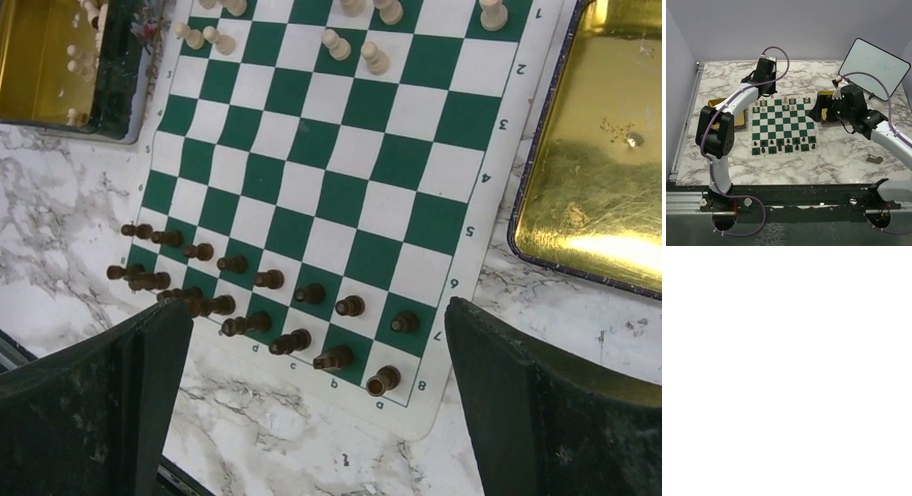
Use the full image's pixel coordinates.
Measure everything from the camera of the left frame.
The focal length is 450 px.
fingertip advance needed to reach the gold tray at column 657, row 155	13 cm
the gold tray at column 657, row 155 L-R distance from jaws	right by 19 cm
